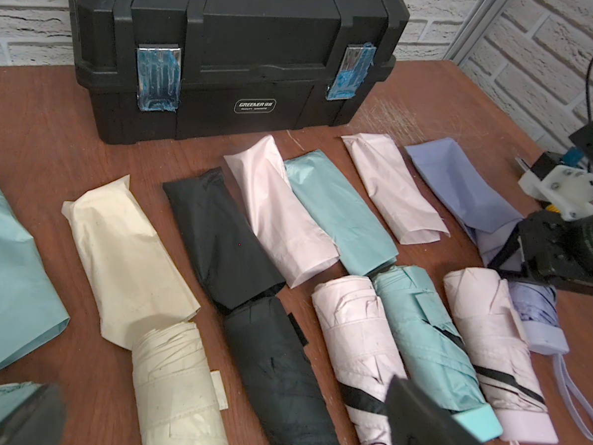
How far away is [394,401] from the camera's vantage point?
0.325 ft

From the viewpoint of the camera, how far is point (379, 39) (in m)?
0.45

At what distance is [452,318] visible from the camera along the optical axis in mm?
440

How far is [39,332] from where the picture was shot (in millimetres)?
249

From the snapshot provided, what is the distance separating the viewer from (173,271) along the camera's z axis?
32.7 centimetres

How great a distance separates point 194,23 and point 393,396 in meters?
0.34

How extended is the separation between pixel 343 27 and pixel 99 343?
0.41 meters

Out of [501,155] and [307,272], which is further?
[501,155]

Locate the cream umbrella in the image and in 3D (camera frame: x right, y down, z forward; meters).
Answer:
(181,406), at (-0.087, 0.128, 0.244)

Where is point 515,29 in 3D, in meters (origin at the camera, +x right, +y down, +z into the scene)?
(0.445, -0.382, 0.791)

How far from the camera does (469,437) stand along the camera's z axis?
0.08 meters

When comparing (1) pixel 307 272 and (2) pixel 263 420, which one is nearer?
(2) pixel 263 420

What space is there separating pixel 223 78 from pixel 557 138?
695 millimetres

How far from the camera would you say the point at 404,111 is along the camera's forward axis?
671mm

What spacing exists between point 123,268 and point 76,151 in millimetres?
182

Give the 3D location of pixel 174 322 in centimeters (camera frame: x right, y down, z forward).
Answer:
(-11.7, 8.9, 30.6)

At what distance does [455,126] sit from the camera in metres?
0.69

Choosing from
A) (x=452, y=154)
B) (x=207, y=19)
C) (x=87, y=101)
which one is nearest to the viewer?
(x=207, y=19)
